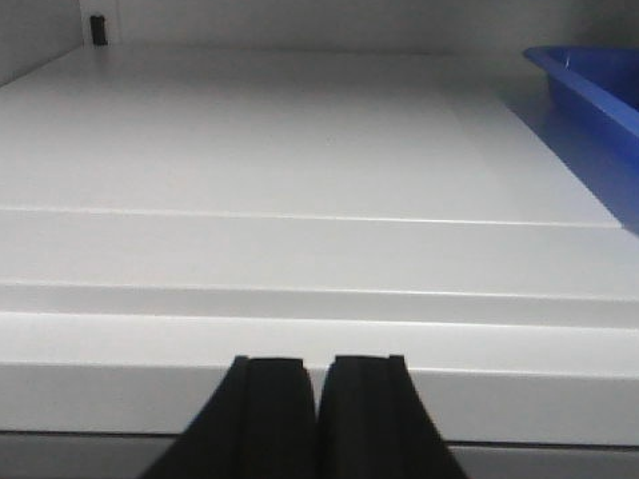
Q1. Please tell me the depth of the spot at pixel x=280, y=211 as seen from the camera.
A: 0.26 m
B: 0.08 m
C: 0.15 m
A1. A

Q2. Between the spot at pixel x=280, y=211 and the spot at pixel x=635, y=168, what's the distance?
A: 0.16 m
B: 0.30 m
A2. A

Q3. Tell me if the spot at pixel x=292, y=219 is farther away than the spot at pixel x=555, y=295.
A: No
B: Yes
A3. B

Q4. The spot at pixel x=635, y=168 or the spot at pixel x=311, y=350, which one's closer?
A: the spot at pixel x=311, y=350
B: the spot at pixel x=635, y=168
A4. A

Q5. I need the actual distance from the spot at pixel x=292, y=219 to the spot at pixel x=506, y=0, not the on-screen one.
A: 0.23 m
B: 0.12 m
C: 0.42 m
A5. C

Q6. Tell me how far into the scene the spot at pixel x=506, y=0 sits, measured from the camera.
A: 0.30 m
B: 0.16 m
C: 0.58 m
A6. C

Q7. In this picture, how far from the camera is the spot at pixel x=632, y=423?
A: 0.19 m
B: 0.72 m
C: 1.40 m
D: 0.37 m
A7. A

